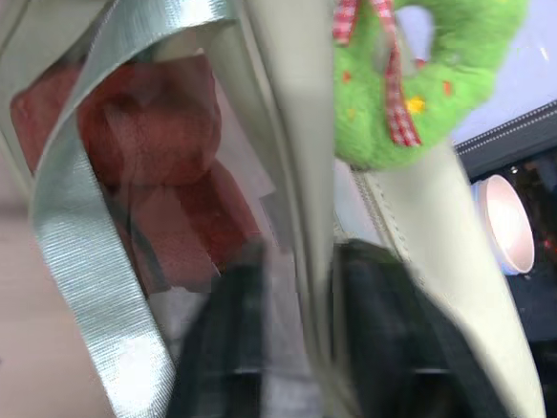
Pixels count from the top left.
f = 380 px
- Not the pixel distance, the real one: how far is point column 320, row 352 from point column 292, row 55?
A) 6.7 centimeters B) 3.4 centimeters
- A
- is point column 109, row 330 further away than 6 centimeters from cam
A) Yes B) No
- A
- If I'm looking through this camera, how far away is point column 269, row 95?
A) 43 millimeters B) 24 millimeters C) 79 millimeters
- C
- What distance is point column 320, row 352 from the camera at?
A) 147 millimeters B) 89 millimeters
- B
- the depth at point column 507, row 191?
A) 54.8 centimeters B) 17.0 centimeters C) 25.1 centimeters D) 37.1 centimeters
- A
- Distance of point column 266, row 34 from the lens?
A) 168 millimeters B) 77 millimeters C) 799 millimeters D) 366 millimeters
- B
